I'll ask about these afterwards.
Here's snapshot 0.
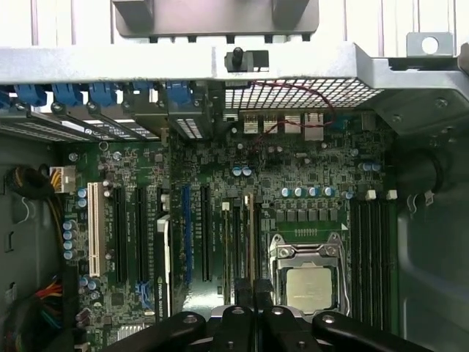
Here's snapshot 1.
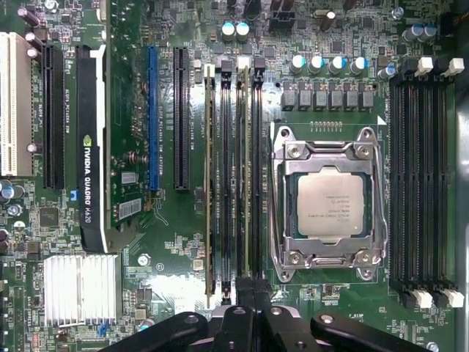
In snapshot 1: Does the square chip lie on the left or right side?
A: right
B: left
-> B
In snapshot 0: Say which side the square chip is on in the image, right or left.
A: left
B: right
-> B
